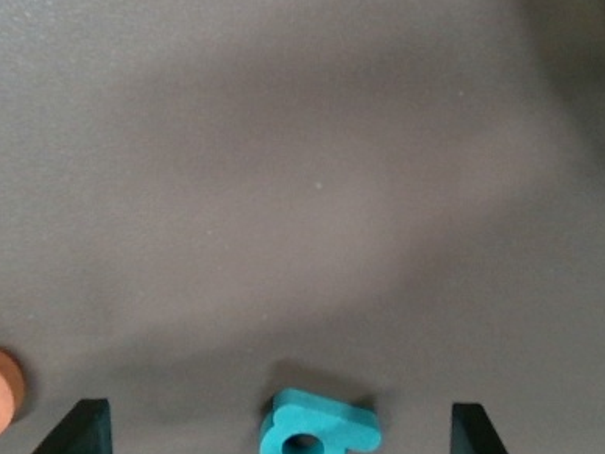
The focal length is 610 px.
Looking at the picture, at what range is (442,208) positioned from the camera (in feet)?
0.52

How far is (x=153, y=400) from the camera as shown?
169mm

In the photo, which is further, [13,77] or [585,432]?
[585,432]

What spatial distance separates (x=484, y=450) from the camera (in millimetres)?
125

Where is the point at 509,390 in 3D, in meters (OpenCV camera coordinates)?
(0.061, 0.048, 0.177)

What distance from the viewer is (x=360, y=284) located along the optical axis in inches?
6.42

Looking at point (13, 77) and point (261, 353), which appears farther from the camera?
point (261, 353)

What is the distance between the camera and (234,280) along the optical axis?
160 mm

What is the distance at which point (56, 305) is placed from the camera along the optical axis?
0.520 ft

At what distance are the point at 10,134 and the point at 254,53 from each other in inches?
2.42

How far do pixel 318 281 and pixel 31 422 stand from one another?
3.43 inches

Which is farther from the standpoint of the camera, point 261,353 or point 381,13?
point 261,353

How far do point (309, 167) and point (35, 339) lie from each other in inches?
3.33

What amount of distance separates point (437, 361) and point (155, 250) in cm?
8.4

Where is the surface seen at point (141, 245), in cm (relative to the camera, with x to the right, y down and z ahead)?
(-4.1, 0.5, 15.5)

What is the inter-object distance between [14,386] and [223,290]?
0.192 feet

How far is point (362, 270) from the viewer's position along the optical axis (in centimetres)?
16.2

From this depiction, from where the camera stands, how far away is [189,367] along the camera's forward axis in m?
0.17

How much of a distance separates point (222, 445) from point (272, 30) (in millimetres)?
115

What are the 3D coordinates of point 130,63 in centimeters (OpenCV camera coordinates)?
(-4.0, -3.9, 14.2)

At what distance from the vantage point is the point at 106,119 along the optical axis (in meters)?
0.14
